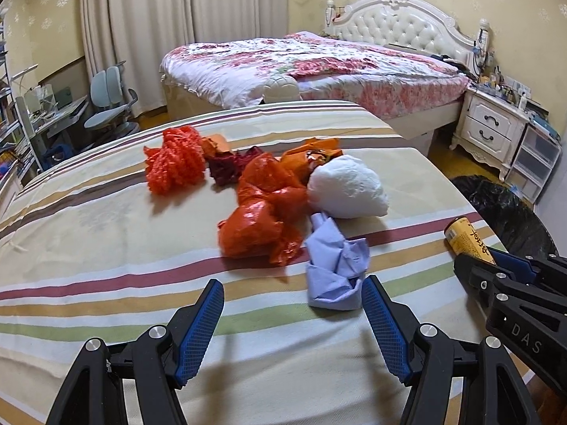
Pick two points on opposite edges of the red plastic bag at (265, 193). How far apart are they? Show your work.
Actual span: about 6.6 cm
Endpoints: (256, 255), (272, 156)
Apparent span = sqrt((272 - 256)^2 + (255 - 156)^2) = 100 px
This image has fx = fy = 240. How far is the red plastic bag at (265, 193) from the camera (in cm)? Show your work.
Distance = focal length * actual span / apparent span = 240 * 6.6 / 100 = 15.8 cm
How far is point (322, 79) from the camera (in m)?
0.622
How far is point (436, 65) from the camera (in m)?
1.117
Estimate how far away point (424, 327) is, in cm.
7.2
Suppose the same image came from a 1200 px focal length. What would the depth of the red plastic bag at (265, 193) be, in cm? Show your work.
Distance = focal length * actual span / apparent span = 1200 * 6.6 / 100 = 79.2 cm
